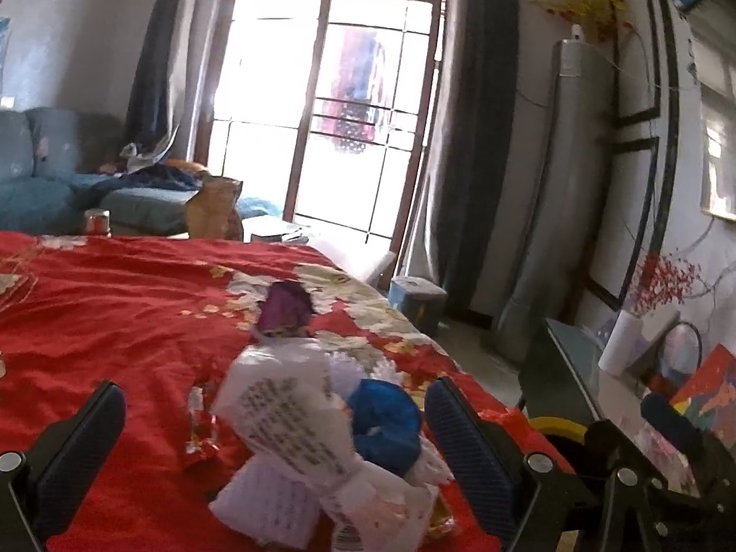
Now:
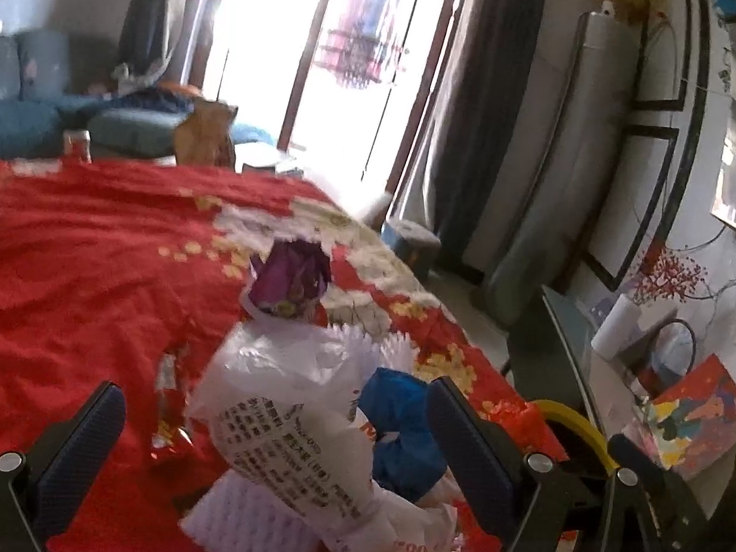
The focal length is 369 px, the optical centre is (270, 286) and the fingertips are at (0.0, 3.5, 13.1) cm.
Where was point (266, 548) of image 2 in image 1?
[278, 515]
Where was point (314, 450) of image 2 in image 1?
[303, 415]
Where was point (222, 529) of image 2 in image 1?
[241, 503]
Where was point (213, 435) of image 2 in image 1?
[232, 421]
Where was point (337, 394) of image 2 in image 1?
[312, 370]
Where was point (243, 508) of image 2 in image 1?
[258, 484]
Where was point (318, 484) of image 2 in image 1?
[308, 441]
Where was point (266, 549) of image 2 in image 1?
[278, 516]
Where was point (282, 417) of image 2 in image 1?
[279, 391]
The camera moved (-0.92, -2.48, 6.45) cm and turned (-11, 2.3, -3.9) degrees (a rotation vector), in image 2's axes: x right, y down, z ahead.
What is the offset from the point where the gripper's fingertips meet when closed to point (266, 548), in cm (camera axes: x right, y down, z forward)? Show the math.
Match in image 1: (278, 515)
Lens distortion: too large to triangulate
Depth by eye ≈ 13.2 cm
Right of the camera ≈ -0.2 cm
Down from the camera ≈ 11.5 cm
From the fingertips = (right, down, depth) - fingertips = (-0.2, 11.5, 13.2) - (0.0, 3.5, 13.1) = (-0.2, 8.0, 0.1) cm
Between the fingers? no
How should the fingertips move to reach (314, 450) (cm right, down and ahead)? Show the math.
Match in image 1: (303, 415)
Lens distortion: small
With the camera's turn undone = (303, 415) rotated by (11, -2.3, 3.9) degrees = (281, 341)
Shift in y = 341 - 450 = -109 px
Pixels from centre = 341 - 286 = 55 px
Depth = (focal length × move down - pixels from centre × move ahead) / shift = (369 × (-2.48) - 55 × 6.45) / (-109) = (-915.12 - 354.75) / (-109) = -1269.87 / (-109) = 11.7 cm
Right of the camera ≈ 1.5 cm
Down from the camera ≈ 5.6 cm
From the fingertips = (right, down, depth) - fingertips = (1.5, 5.6, 11.7) - (0.0, 3.5, 13.1) = (1.5, 2.1, -1.4) cm
Between the fingers? maybe
